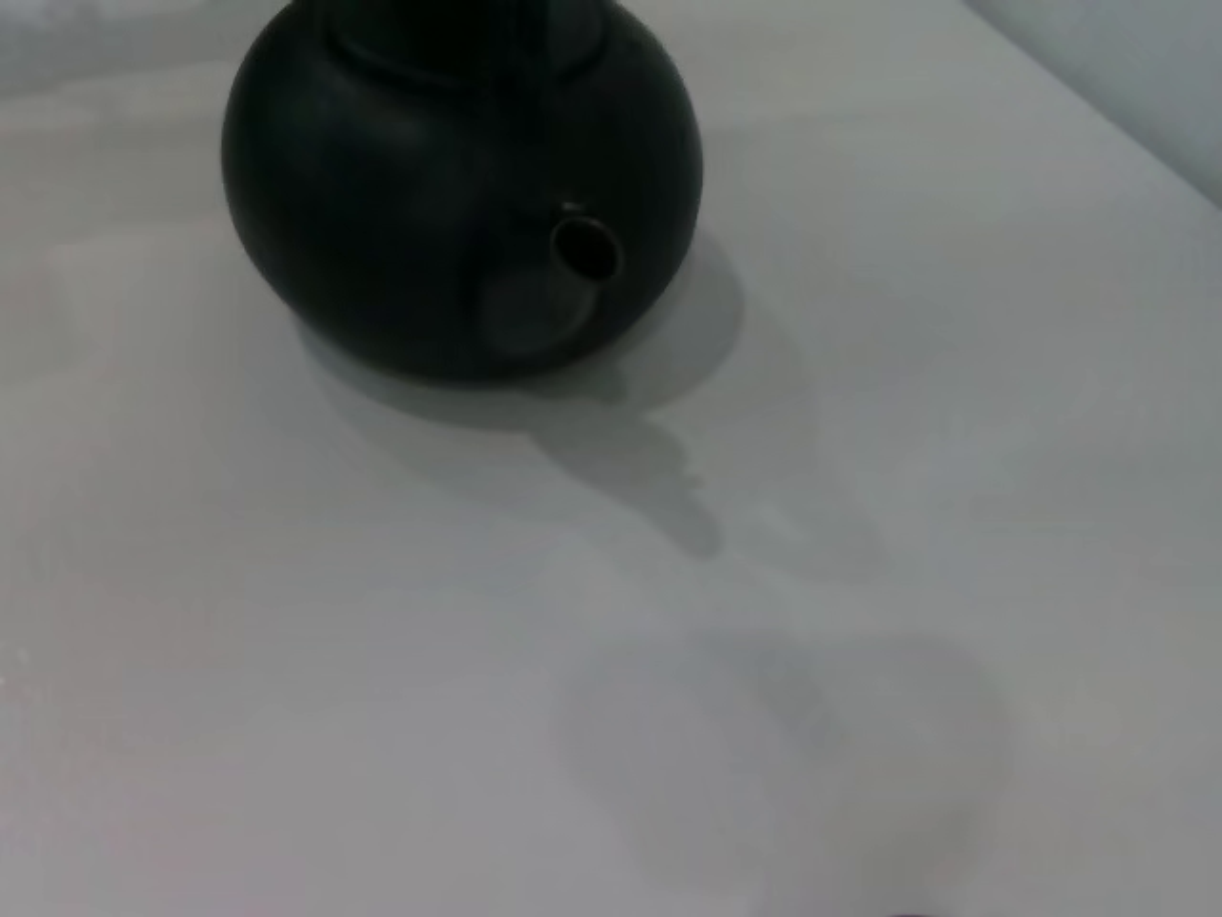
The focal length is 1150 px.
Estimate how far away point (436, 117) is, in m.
0.259
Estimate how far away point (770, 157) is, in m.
0.408
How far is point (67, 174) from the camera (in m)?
0.363
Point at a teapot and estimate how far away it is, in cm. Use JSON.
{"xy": [459, 182], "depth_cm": 25.8}
